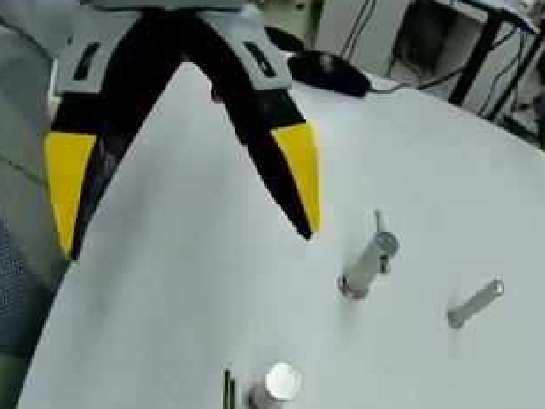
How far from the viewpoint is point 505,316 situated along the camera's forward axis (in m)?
0.304

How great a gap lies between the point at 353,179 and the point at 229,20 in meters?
0.225

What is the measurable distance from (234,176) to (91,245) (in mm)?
140

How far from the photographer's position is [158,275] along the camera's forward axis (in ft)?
0.870

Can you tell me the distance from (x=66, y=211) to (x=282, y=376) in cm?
12.8

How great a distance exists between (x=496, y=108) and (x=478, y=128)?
5.072 ft

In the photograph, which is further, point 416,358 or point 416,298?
point 416,298

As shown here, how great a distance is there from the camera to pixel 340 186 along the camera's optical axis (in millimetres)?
357

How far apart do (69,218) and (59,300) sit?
0.156 metres

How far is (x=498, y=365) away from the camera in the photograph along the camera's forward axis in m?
0.270

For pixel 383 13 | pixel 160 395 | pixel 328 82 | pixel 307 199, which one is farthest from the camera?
pixel 383 13

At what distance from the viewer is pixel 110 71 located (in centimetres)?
15.2

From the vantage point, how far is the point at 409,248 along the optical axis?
32.6 centimetres

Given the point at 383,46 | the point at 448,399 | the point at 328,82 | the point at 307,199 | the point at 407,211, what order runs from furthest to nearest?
the point at 383,46
the point at 328,82
the point at 407,211
the point at 448,399
the point at 307,199

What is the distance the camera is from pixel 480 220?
0.375 meters

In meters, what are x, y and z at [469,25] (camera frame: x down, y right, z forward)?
(-1.038, 1.096, 1.683)

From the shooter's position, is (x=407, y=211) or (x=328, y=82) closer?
(x=407, y=211)

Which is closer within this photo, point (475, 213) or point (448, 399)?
point (448, 399)

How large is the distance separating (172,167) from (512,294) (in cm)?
35.9

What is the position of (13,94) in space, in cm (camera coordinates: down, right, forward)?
(-9.9, -19.2, 23.3)

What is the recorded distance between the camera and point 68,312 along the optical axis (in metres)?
0.233

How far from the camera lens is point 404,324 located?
0.906 ft

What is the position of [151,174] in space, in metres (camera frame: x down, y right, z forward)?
(-0.030, -0.108, 0.327)
